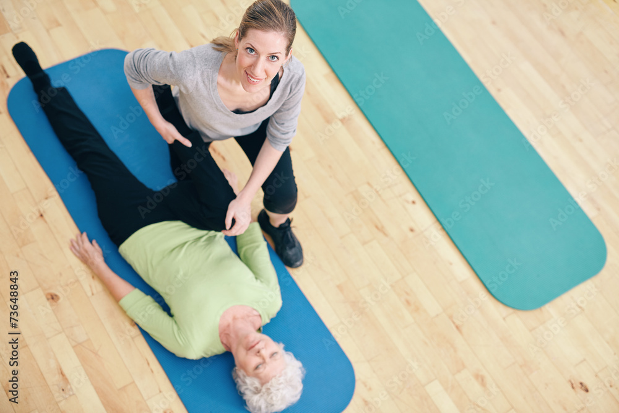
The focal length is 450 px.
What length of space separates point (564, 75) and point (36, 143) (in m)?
3.15

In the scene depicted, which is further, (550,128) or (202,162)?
(550,128)

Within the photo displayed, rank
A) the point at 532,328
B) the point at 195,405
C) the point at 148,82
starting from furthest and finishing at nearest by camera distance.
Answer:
1. the point at 532,328
2. the point at 195,405
3. the point at 148,82

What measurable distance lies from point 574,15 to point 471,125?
4.05ft

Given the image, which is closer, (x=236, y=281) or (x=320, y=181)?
(x=236, y=281)

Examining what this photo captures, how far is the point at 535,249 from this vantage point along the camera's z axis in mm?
2504

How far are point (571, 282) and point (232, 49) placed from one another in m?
2.16

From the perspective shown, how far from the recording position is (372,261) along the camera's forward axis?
2400mm

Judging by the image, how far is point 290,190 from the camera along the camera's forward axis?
2.08 meters

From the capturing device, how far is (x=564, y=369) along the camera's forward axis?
7.61 feet

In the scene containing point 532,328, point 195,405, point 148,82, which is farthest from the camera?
point 532,328

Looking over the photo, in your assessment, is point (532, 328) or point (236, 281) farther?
point (532, 328)

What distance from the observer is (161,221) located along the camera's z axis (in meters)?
2.08

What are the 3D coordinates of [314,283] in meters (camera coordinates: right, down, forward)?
(0.03, 0.39, 2.31)

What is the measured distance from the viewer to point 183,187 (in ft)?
6.88

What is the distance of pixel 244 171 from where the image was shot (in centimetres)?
244

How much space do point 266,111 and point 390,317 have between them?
124cm

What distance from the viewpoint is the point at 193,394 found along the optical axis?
201 cm

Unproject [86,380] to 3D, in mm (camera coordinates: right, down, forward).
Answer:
(-991, 775, 2002)

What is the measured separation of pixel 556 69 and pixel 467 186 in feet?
3.66

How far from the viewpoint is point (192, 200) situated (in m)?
2.05

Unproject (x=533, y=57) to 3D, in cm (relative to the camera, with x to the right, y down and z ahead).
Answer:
(147, -98, 295)

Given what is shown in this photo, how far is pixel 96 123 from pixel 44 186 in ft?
1.32
